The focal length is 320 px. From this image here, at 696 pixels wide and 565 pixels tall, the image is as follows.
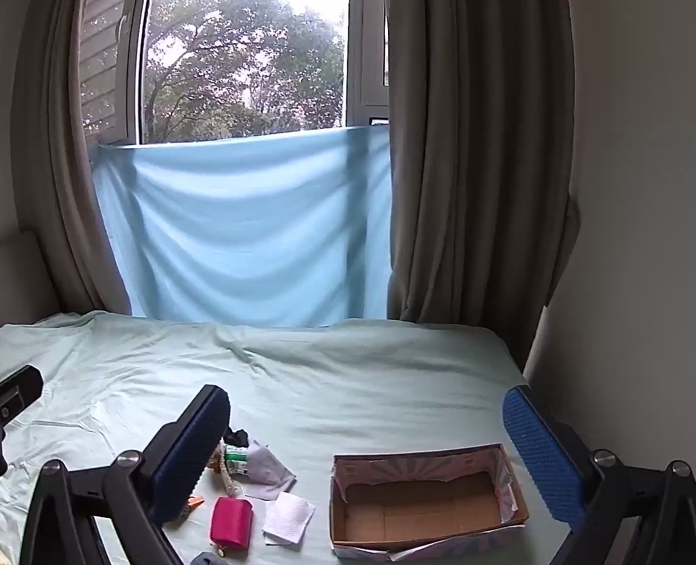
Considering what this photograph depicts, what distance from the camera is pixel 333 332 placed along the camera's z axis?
3.262 ft

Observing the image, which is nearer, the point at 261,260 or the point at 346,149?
the point at 346,149

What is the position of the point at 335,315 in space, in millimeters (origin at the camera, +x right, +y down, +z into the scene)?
(-51, 137, 1322)

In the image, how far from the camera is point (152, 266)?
1240 millimetres

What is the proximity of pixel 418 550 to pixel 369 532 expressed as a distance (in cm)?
13.2

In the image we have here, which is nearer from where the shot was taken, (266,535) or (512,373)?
(266,535)

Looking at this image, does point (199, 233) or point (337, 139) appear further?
point (199, 233)

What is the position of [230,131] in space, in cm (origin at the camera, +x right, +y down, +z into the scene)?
(-43.7, -55.9, 103.7)

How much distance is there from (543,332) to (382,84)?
3.353 feet

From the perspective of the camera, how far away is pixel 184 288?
1270 millimetres

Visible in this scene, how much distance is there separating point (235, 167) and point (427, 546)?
121.9cm

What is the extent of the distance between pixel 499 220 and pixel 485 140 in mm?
269

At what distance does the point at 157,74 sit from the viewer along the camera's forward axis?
0.915 m

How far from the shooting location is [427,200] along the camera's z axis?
33.47 inches

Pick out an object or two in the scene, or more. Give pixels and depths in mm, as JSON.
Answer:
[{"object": "open cardboard box", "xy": [425, 503], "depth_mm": 509}]

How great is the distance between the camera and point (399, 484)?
0.554m

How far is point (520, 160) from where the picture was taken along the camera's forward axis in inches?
32.37

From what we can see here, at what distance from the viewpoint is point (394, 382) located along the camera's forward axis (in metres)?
0.838
